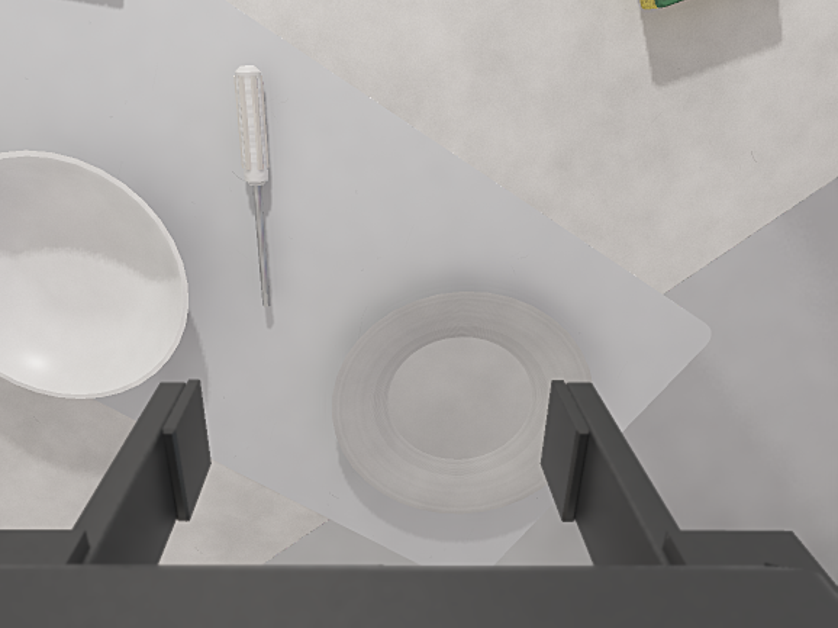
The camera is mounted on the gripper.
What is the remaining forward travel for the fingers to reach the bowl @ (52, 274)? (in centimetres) 25.5
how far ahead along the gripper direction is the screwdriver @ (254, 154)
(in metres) 0.245
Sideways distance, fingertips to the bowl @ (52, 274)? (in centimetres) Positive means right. -20.4
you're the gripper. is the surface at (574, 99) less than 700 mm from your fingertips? Yes
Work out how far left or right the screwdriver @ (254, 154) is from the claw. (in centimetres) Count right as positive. -6.9
